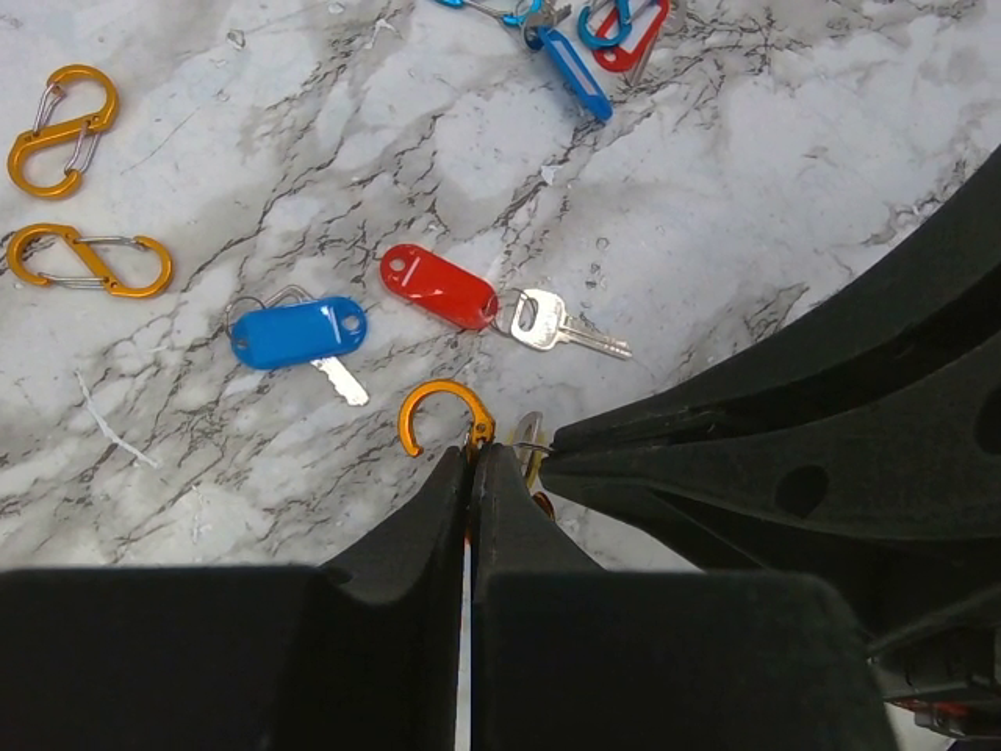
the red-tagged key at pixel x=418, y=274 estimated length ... 5 cm
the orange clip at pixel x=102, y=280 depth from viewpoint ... 21 cm
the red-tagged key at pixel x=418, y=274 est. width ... 2 cm
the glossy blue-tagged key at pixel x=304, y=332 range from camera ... 22 cm
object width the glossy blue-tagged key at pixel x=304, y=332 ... 2 cm
